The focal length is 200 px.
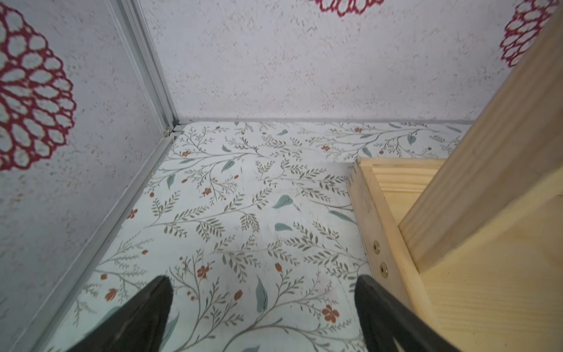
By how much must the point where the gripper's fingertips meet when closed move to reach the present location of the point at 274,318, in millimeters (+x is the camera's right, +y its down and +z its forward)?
(7, 79, 93)

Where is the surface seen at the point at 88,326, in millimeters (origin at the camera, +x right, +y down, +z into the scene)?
(-172, 136, 188)

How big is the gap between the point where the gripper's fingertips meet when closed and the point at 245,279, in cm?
13.3

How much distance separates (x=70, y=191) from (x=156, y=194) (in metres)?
0.112

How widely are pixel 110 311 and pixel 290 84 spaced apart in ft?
1.425

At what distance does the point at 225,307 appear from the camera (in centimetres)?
19.6

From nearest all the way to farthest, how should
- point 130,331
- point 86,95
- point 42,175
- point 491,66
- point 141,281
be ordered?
point 130,331
point 141,281
point 42,175
point 86,95
point 491,66

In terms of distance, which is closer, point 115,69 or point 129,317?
point 129,317

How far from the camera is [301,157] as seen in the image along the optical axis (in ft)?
1.128

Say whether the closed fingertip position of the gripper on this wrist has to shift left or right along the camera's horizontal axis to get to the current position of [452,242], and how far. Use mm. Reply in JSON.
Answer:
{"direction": "right", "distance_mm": 123}

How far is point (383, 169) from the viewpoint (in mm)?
251

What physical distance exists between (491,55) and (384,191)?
13.42 inches

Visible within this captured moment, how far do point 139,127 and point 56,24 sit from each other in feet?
0.563

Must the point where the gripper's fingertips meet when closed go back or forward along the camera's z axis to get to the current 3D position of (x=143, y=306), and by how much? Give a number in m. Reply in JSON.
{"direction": "back", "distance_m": 0.019}

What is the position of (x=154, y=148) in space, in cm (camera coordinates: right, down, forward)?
(-24.4, -5.3, 42.8)

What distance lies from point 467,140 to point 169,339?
272 mm

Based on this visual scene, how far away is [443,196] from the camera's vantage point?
138 millimetres

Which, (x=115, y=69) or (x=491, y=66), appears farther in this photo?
(x=491, y=66)

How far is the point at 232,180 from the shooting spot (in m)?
0.314

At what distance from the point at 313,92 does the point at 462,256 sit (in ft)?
1.213

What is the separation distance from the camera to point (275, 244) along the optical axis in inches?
9.39

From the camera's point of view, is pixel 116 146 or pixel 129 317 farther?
pixel 116 146

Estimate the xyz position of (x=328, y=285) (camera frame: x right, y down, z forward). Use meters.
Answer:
(0.063, 0.109, 0.206)

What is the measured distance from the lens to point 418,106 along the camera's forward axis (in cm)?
42.5

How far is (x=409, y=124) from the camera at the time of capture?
394 millimetres

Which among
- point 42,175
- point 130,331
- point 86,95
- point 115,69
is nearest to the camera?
point 130,331

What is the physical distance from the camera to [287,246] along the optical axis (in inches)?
9.31
